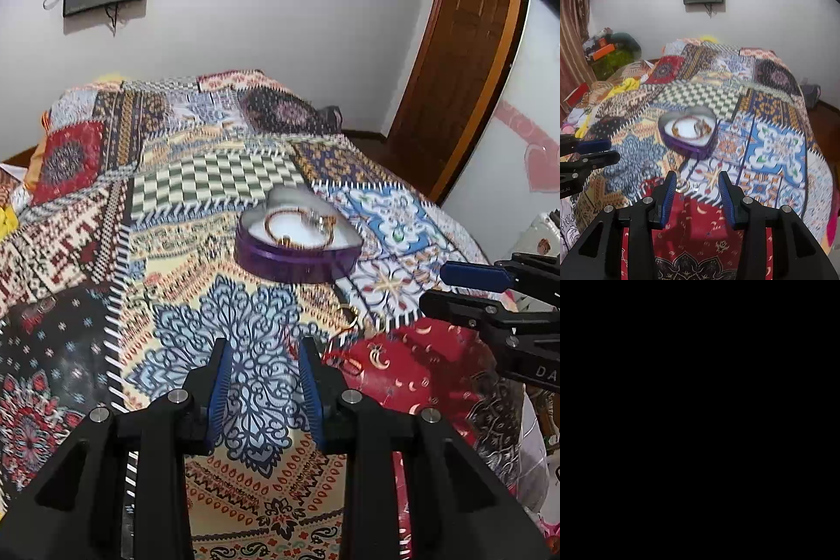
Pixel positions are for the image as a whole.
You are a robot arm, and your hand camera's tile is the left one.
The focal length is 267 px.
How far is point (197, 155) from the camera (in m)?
0.298
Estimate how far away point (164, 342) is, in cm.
16.4
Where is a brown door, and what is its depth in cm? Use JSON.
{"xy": [451, 86], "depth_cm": 112.8}
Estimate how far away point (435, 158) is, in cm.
149.4
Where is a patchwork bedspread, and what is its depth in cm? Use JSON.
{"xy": [101, 242], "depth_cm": 21.5}
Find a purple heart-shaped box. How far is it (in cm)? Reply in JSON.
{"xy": [297, 257], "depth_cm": 18.6}
